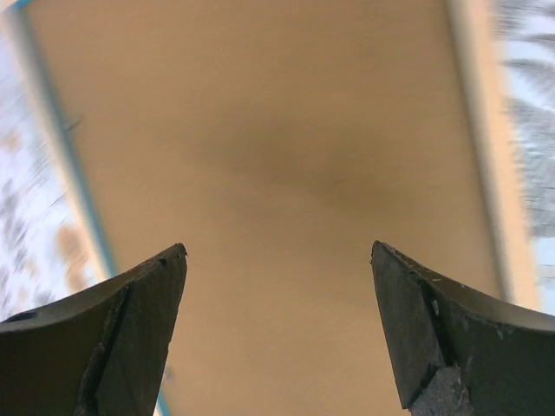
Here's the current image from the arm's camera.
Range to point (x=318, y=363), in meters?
Approx. 0.262 meters.
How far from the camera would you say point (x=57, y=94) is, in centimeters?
Approx. 29.0 centimeters.
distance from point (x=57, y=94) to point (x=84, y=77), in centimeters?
Approx. 3.7 centimeters.
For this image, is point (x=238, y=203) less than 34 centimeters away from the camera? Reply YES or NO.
YES.
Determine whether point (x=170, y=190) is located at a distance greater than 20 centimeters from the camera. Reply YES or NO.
YES.
